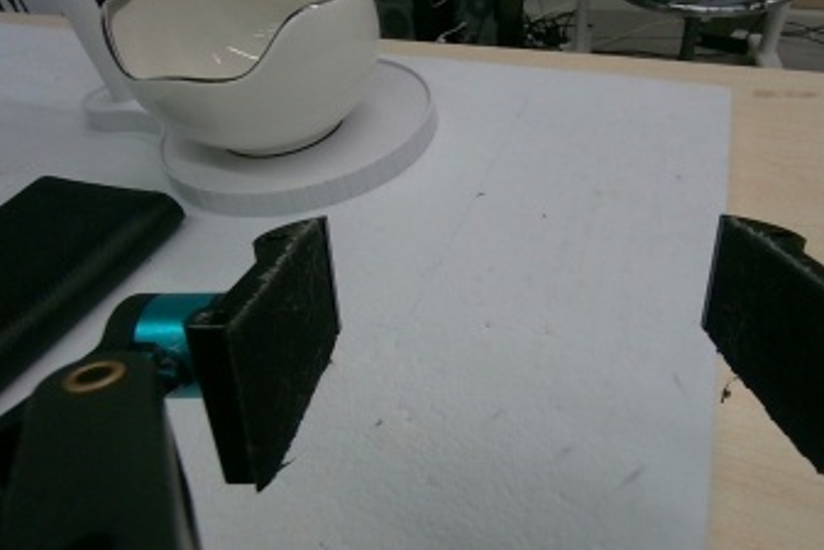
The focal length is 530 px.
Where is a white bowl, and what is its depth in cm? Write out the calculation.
Position in the image: (253, 89)
Edge pixels: (121, 70), (370, 70)
Apparent span = 370 − 121 = 249 px
Real span ≈ 12.0 cm
Depth = focal length × real span ÷ apparent span = 530 × 12.0 ÷ 249 = 25.5 cm
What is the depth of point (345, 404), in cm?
19.7
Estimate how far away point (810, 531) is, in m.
0.16
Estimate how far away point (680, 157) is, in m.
0.29
